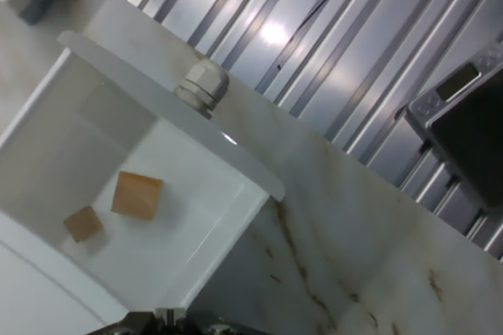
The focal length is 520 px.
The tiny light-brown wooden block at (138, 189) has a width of 3.0 centimetres.
